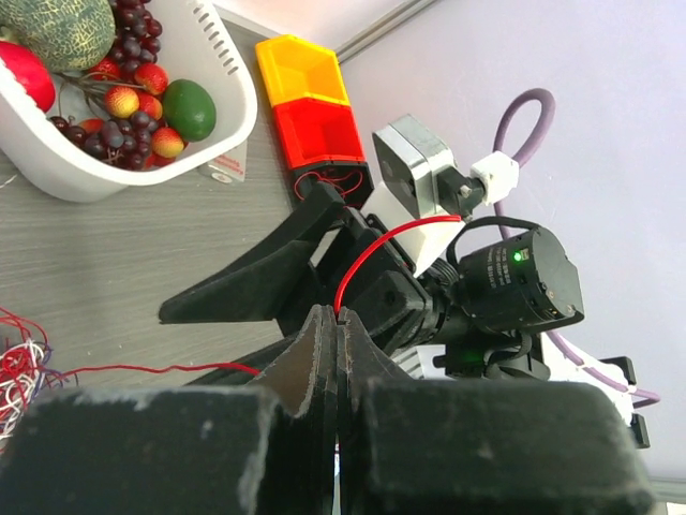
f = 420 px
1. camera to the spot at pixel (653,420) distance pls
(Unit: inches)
29.0 inches.
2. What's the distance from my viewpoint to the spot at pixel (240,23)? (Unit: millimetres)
797 millimetres.
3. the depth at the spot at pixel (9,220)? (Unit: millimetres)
436 millimetres.
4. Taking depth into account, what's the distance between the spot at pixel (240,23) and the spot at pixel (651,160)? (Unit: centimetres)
77.6 centimetres.
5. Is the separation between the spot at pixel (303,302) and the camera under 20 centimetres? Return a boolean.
False
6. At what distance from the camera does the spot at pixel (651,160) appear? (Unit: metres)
0.701 metres.
